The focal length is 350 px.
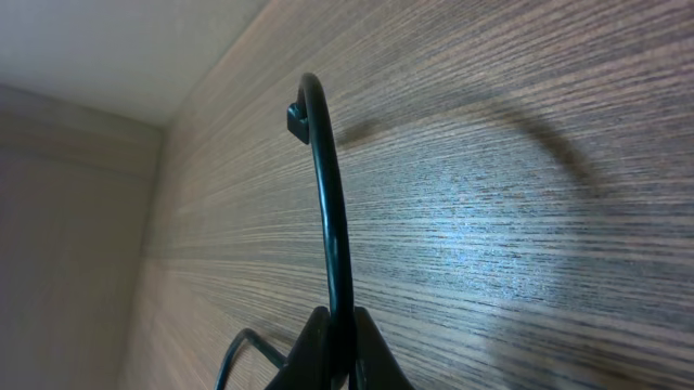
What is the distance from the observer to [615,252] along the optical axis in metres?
0.08

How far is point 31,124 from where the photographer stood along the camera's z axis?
0.65 meters

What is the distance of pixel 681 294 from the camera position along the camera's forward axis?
0.07 metres

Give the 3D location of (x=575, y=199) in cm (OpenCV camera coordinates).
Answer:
(6.2, 0.1, 9.3)

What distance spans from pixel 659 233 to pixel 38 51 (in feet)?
2.23

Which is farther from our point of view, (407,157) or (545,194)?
(407,157)

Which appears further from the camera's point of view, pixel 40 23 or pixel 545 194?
pixel 40 23

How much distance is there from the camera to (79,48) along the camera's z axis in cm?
46.6

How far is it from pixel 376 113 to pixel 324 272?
0.275 feet

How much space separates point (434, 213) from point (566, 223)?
0.148ft

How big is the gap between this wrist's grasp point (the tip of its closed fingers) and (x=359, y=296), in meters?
0.06

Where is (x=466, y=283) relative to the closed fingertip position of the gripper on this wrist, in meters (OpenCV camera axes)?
(0.041, -0.006, 0.020)

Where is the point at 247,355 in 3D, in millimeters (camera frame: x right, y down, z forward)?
(-64, 109, 236)

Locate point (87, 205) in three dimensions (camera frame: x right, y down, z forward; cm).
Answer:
(-50.7, 2.1, 69.0)

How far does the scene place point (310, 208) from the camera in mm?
202

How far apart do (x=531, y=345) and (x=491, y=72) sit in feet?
0.29

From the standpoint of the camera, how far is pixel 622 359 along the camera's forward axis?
8.0cm

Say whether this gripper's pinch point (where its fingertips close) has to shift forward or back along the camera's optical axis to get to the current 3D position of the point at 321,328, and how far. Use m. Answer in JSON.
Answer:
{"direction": "back", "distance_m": 0.018}

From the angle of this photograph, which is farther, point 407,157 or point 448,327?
point 407,157

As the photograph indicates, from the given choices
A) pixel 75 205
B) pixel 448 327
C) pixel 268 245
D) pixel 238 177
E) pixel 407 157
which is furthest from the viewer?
pixel 75 205

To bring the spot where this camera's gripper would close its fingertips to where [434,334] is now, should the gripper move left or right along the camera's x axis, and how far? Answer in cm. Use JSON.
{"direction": "right", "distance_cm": 3.2}

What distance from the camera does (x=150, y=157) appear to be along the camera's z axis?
75.5 centimetres

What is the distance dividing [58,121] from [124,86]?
8.34 inches

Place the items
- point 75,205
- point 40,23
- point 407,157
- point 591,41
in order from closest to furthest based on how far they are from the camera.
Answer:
point 591,41 → point 407,157 → point 40,23 → point 75,205

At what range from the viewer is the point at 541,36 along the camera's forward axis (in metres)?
0.11

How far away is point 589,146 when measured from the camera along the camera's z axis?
9.3 centimetres

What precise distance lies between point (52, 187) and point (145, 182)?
0.16 m
